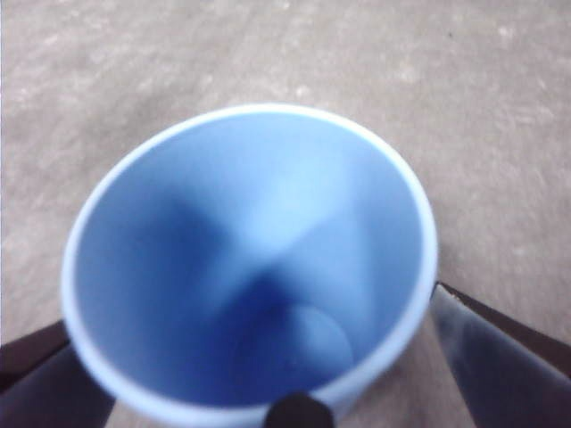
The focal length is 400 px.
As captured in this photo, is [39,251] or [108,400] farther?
[39,251]

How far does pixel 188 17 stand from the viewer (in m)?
0.366

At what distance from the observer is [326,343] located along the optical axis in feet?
0.556

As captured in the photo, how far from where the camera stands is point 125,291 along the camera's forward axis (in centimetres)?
10.2

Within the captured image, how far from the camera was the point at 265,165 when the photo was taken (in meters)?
0.124

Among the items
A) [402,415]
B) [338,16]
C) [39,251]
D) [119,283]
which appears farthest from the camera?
[338,16]

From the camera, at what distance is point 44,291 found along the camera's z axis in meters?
0.211

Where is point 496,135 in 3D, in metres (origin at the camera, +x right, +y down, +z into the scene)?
(0.121, -0.046, 0.240)

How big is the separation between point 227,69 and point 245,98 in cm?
4.1

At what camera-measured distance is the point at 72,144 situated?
10.97 inches

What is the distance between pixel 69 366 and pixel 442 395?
14.0cm

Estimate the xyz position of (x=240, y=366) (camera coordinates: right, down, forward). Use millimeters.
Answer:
(-22, 64, 167)

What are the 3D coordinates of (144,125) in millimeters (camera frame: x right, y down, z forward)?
(-103, -61, 282)

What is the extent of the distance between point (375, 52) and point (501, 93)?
0.094 metres

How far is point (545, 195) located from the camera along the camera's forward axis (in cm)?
21.1

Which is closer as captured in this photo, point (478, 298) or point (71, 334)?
point (71, 334)

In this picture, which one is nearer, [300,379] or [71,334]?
[71,334]

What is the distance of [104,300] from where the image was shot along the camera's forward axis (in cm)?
9.4

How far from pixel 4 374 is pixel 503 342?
0.298 ft

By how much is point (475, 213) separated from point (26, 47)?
0.403 metres

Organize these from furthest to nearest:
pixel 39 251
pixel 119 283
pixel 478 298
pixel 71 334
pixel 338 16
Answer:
pixel 338 16
pixel 39 251
pixel 478 298
pixel 119 283
pixel 71 334

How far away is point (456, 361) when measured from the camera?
9.9 centimetres

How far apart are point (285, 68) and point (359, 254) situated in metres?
0.215
